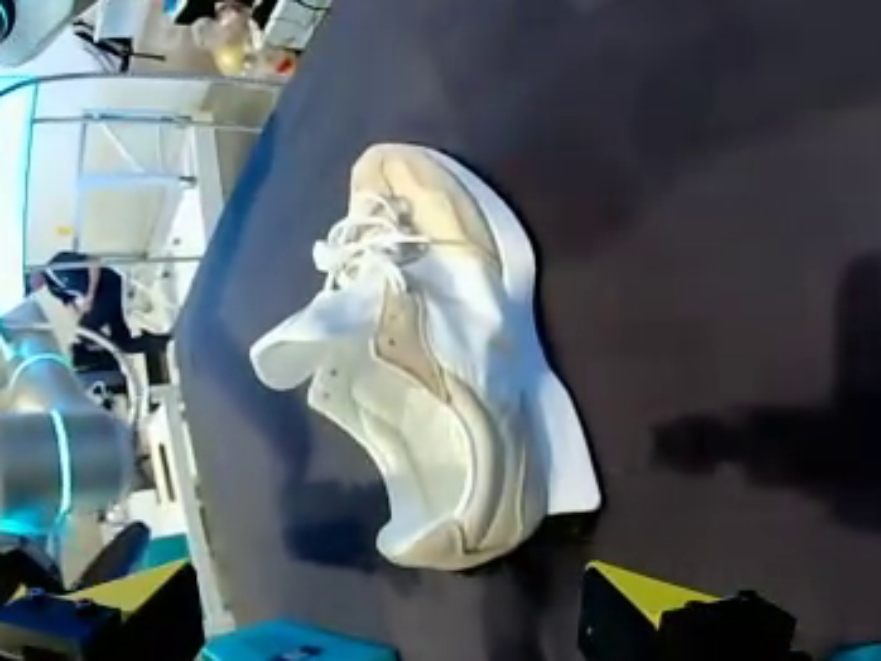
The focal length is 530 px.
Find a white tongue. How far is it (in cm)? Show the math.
Position in the image: (342, 319)
Opposite edges: (256, 372), (380, 295)
Size in pixels = sqrt((380 - 256)^2 + (372 - 295)^2) = 146 px
Real size: about 7.7 cm
Depth = focal length * real size / size in pixels = 530 * 7.7 / 146 = 28.0 cm
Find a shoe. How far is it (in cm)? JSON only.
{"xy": [415, 351], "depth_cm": 26.3}
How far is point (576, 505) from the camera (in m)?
0.276
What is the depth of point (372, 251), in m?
0.300
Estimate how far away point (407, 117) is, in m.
0.400
